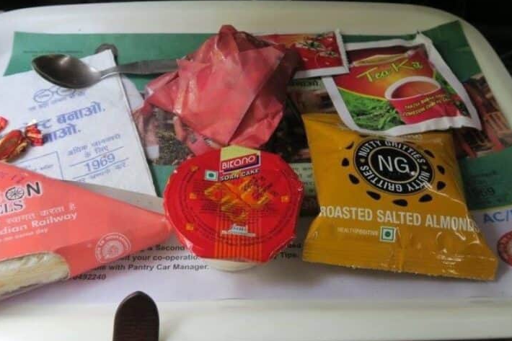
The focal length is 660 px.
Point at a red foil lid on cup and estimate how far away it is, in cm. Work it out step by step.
Location: (234, 205)
Edges: (164, 203), (298, 206)
Span in the image = √((298 − 164)² + (206 − 203)²) = 134 px
Real span ≈ 7.5 cm
Distance from the camera = focal length × real span ÷ span in the image = 660 × 7.5 ÷ 134 = 36.9 cm
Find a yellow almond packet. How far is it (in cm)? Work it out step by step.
Location: (391, 204)
Edges: (302, 118), (496, 270)
Span in the image = √((496 − 302)² + (270 − 118)²) = 246 px
Real span ≈ 14.2 cm
Distance from the camera = focal length × real span ÷ span in the image = 660 × 14.2 ÷ 246 = 38.1 cm
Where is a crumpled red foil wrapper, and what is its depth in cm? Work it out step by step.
Location: (228, 89)
Edges: (147, 104), (298, 63)
Span in the image = √((298 − 147)² + (104 − 63)²) = 156 px
Real span ≈ 10.0 cm
Distance from the camera = focal length × real span ÷ span in the image = 660 × 10.0 ÷ 156 = 42.3 cm
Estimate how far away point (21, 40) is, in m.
0.493
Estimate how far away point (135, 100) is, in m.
0.461
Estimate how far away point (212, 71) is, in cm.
42.9
